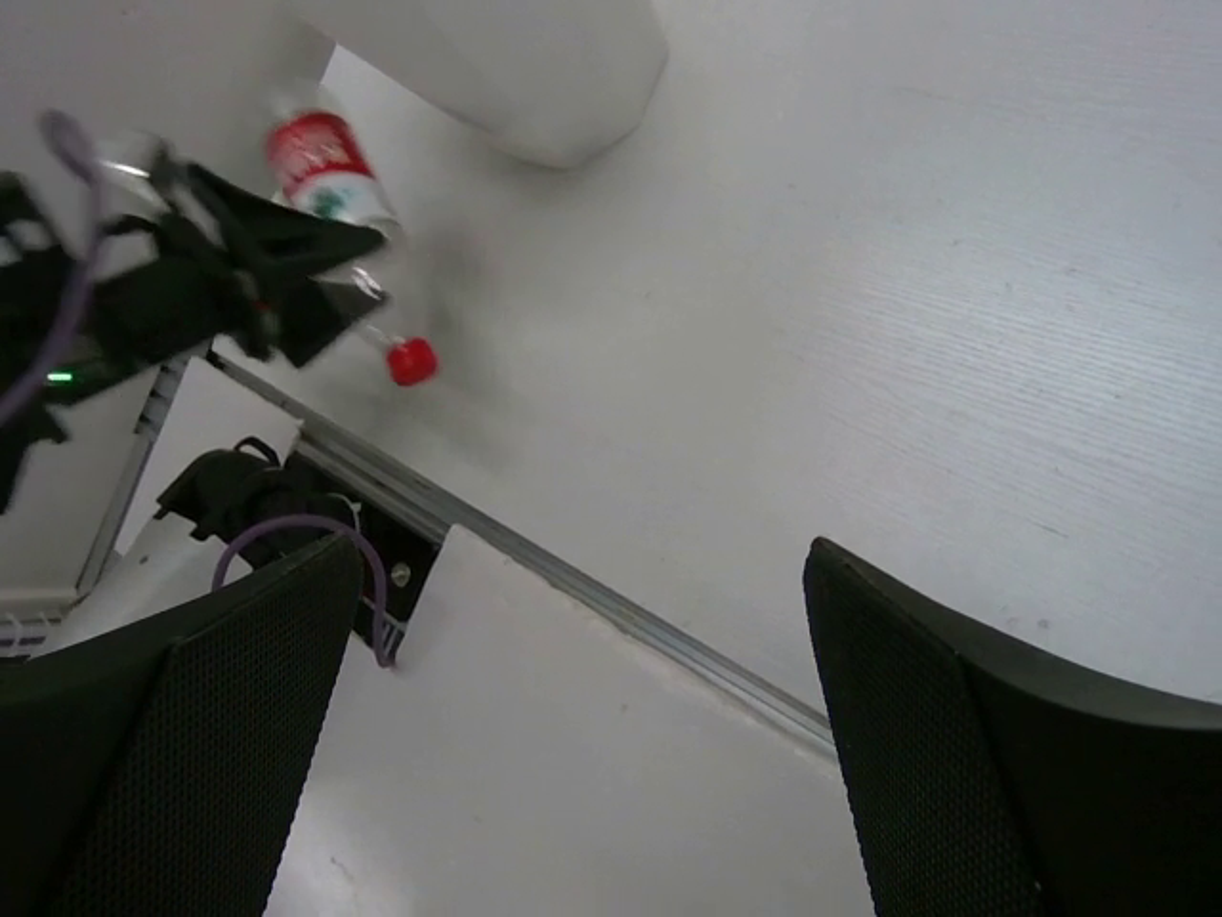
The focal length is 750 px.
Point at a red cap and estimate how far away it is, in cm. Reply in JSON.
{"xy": [409, 362], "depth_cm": 48.2}
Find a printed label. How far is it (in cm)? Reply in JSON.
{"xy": [325, 172], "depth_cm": 48.3}
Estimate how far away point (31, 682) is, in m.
0.08
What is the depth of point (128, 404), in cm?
78.2
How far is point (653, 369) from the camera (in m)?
0.53
